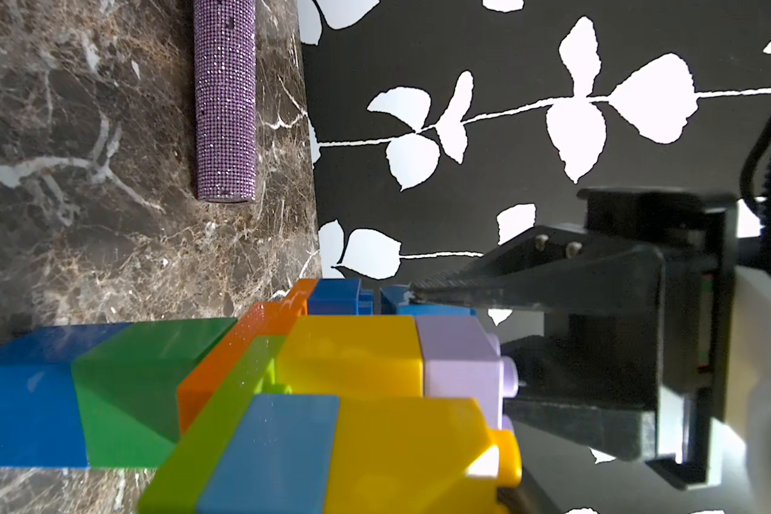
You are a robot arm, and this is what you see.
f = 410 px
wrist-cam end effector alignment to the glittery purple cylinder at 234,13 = Left by 6.6 cm / up by 9.3 cm.
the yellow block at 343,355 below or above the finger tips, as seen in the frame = Above.
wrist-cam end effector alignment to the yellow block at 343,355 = Right by 0.1 cm / up by 1.6 cm.
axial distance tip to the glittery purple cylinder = 23.0 cm.
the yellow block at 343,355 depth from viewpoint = 10.6 cm.
